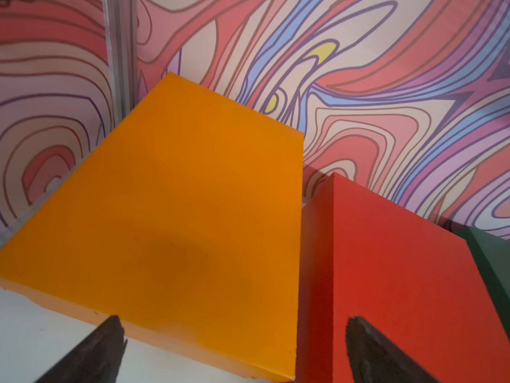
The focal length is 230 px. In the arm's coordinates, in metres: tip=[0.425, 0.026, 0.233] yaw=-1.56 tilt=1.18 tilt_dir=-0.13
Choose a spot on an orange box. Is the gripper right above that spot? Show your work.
Orange box: pixel (164, 239)
Where the gripper would land: (167, 373)
Offset right in the image ≈ -0.033 m
Offset up in the image ≈ 0.088 m
Image right, in the arm's axes = (cos(yaw), sin(yaw)) = (cos(-1.56), sin(-1.56)) = (0.011, -1.000)
Image up, in the arm's axes = (-sin(yaw), cos(yaw)) = (1.000, 0.011)
Move = offset right × image right + offset up × image up = -0.033 × (0.011, -1.000) + 0.088 × (1.000, 0.011) = (0.088, 0.034) m
Goal = tip + move = (0.425, 0.026) + (0.088, 0.034) = (0.513, 0.060) m
Distance to move = √(0.088² + 0.034²) = 0.094 m
Lined up (within 0.02 m)? 0.094 ≥ 0.02, so no
